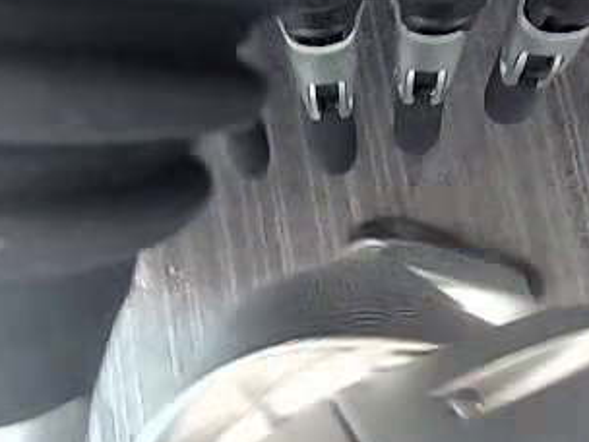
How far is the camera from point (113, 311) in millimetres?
80

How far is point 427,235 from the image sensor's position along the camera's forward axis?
64.3 cm

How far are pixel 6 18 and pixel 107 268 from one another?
0.101ft

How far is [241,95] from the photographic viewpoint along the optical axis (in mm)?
64

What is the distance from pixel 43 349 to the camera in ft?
0.246

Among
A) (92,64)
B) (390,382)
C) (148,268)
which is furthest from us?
(148,268)

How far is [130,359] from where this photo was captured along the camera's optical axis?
2.290 ft

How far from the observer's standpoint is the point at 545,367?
10.1cm

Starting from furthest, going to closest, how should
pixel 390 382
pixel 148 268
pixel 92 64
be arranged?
pixel 148 268 > pixel 390 382 > pixel 92 64

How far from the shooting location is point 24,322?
6.9 centimetres

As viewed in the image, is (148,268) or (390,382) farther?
(148,268)

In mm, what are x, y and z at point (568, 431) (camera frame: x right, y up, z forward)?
(42, -33, 90)

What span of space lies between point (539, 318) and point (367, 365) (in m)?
0.043

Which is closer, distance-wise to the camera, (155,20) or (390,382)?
(155,20)

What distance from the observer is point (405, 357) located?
0.442ft

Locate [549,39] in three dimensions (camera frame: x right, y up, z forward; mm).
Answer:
(72, 51, 168)

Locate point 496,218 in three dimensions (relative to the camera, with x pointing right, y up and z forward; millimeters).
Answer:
(216, 3, 631)

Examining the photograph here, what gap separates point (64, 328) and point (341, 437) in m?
0.054

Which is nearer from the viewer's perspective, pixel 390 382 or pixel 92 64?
pixel 92 64

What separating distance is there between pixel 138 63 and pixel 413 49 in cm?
14.1

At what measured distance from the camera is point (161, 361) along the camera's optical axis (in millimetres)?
690

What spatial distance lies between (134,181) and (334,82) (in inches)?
5.81

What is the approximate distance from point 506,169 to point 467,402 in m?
0.575
